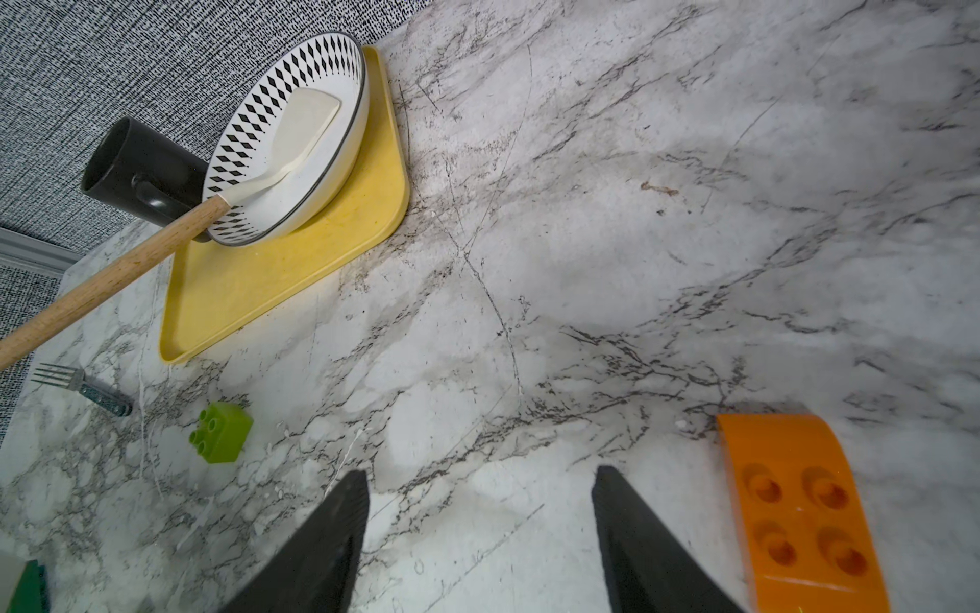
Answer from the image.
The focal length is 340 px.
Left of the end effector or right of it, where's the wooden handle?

left

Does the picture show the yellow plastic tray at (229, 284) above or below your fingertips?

above

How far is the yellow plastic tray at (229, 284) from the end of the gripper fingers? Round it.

approximately 0.36 m

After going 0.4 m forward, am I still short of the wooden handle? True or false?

false

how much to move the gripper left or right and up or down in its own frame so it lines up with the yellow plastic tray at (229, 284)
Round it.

0.25 m left / 0.06 m down

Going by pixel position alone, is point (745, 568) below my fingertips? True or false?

true

